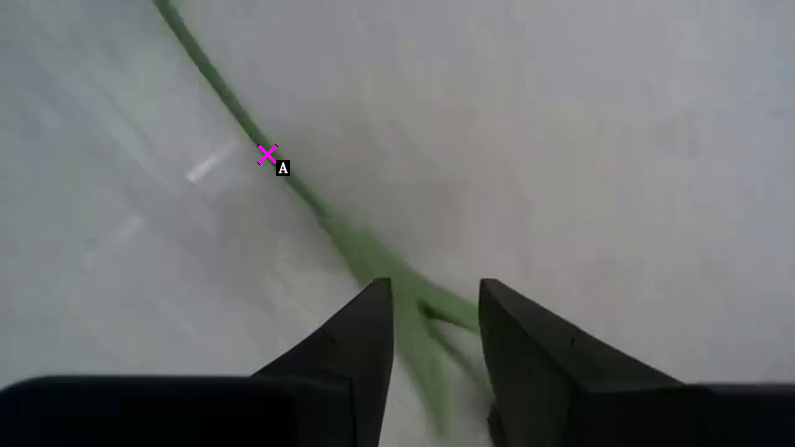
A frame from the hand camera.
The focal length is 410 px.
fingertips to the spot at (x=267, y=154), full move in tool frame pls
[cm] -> left: 6.0 centimetres, up: 2.8 centimetres, forward: 5.3 centimetres
